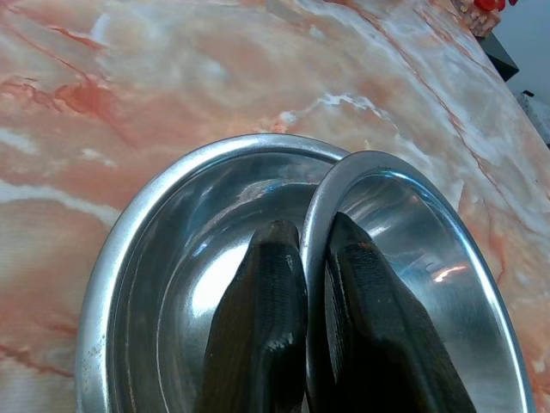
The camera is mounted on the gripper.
> How far is the surface at (25,233) from where the picture was taken?
It's roughly 13 centimeters from the lens.
> The surface at (25,233) to the surface at (316,12), how far?
Approximately 34 centimeters.
> For my depth test, please say which of the surface at (425,88) and the surface at (452,218) is the farther object.
The surface at (425,88) is further away.
> How far into the scene is the surface at (333,267), counting from the camera?
The camera is 8 centimeters from the surface at (333,267).
> Depth ordering question: the surface at (295,110) in front of the surface at (316,12) relative to the camera? (yes/no)
Yes
> Can you tell how far the surface at (394,245) is from the camera?
17 centimeters or so.
